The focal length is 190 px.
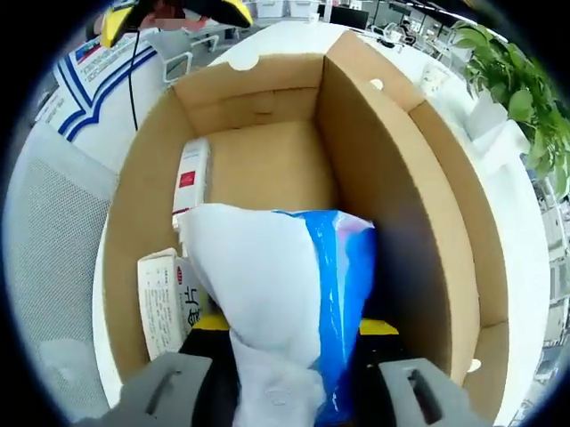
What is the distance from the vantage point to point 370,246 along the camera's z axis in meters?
0.098

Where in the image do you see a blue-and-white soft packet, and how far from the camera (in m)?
(294, 294), 0.068 m

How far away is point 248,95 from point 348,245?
0.171m

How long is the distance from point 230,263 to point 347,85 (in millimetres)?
141

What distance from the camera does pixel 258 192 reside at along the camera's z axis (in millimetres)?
162

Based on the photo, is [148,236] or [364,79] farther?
[364,79]

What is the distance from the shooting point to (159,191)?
0.114 metres

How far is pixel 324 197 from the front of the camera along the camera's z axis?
0.162 meters

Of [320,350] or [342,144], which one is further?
[342,144]

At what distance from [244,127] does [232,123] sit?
1.5 cm

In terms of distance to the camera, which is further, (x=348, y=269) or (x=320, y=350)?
(x=348, y=269)

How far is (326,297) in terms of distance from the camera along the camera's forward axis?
2.81 inches

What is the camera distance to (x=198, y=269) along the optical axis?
7.2cm

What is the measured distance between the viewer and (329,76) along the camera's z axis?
5.00 inches

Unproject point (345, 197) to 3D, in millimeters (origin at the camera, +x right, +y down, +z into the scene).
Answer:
(42, -27, 152)

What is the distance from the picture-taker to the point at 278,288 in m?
0.068

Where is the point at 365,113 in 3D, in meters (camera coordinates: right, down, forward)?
(0.045, -0.073, 0.097)

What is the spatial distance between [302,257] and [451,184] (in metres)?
0.202
